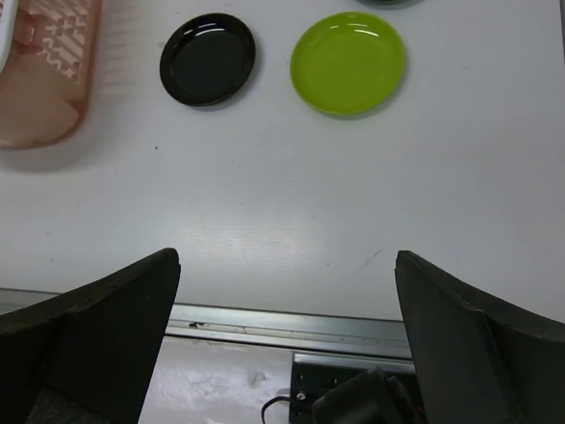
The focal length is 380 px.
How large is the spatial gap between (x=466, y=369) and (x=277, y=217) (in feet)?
1.362

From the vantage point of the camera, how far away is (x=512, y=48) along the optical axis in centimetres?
45.8

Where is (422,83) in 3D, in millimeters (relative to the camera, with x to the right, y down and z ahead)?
(181, -167, 479)

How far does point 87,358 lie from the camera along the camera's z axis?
89 millimetres

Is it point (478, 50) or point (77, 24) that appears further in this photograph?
point (77, 24)

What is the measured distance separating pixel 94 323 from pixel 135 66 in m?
0.601

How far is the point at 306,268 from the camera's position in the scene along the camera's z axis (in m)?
0.474

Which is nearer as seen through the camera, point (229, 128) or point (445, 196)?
point (445, 196)

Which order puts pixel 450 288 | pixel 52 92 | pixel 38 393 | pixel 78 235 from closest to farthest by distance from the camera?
pixel 38 393, pixel 450 288, pixel 52 92, pixel 78 235

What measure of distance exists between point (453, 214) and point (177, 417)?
1.381 ft

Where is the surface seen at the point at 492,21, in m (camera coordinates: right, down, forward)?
(0.272, -0.246, 0.470)

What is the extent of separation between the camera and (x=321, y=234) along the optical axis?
0.476 m

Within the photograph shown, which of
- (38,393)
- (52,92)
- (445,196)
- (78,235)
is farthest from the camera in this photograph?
(78,235)

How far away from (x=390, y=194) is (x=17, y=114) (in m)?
0.494

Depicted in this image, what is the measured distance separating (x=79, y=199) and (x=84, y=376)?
56.1 cm

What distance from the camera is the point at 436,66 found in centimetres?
47.8

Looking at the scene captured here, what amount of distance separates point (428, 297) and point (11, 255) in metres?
0.669

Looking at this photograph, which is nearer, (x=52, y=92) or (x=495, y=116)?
(x=495, y=116)

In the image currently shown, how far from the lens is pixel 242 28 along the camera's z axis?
0.544m

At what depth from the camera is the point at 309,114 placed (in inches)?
20.10

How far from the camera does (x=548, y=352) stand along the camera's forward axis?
0.055 m

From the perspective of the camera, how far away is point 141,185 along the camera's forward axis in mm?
558

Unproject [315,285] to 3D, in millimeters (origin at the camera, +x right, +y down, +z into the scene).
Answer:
(41, 91, 467)
